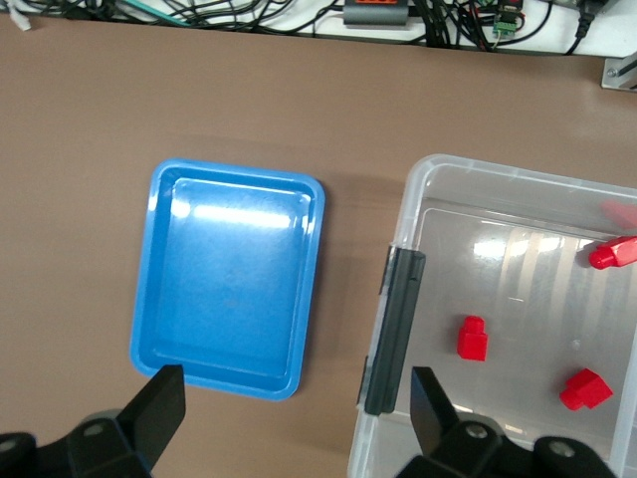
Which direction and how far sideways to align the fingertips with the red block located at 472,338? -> right 8.4 inches
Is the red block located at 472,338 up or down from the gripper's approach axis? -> down
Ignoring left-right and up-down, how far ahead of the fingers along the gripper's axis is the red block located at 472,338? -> 13.8 inches
